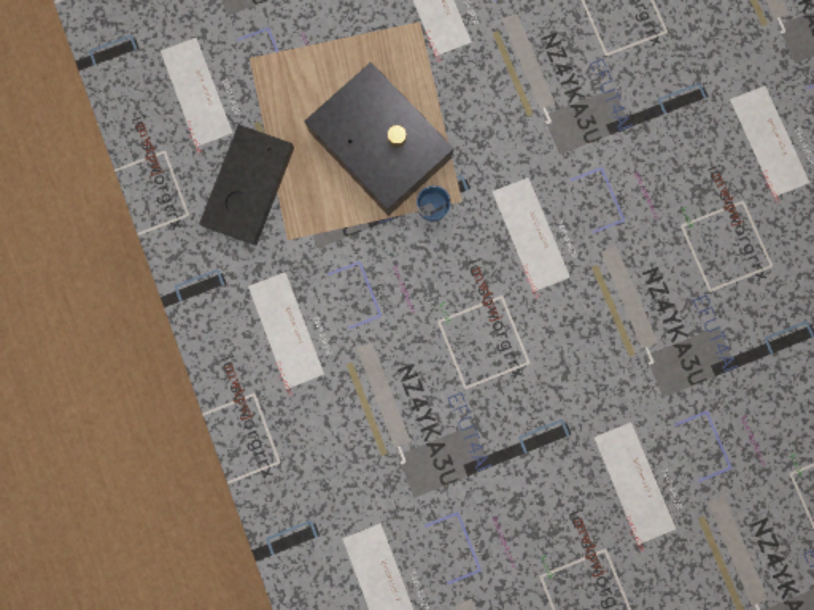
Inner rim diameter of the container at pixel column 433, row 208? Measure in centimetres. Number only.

4

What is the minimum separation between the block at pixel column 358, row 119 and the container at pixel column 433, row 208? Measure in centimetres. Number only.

1

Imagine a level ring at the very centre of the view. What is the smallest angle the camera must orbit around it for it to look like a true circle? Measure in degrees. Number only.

4

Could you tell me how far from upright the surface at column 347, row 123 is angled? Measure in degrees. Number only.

90

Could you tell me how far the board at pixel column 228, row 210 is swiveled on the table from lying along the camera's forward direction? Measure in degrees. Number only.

20

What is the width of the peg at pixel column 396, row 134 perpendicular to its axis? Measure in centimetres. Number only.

2

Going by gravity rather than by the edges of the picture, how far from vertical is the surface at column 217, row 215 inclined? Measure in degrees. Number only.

89

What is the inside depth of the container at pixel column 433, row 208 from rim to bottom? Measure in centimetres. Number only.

2

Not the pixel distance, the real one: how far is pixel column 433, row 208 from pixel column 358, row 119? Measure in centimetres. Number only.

15

